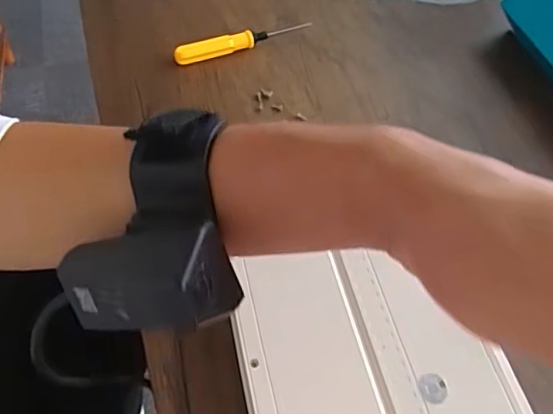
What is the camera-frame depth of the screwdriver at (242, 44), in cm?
46.6
